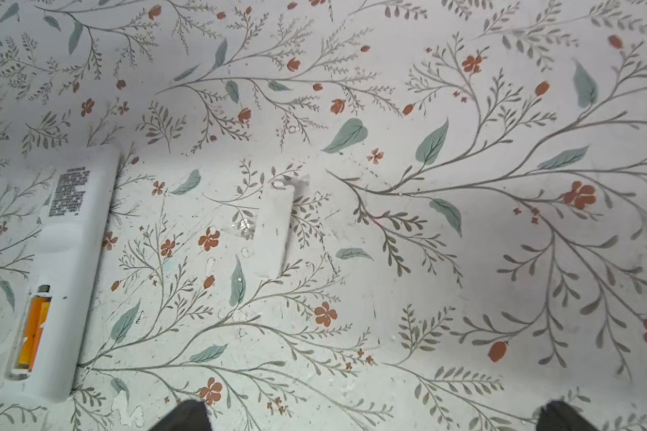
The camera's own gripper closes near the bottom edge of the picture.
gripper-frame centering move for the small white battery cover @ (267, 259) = 7 centimetres to the left, 4 centimetres down
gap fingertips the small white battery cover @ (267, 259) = 16 centimetres
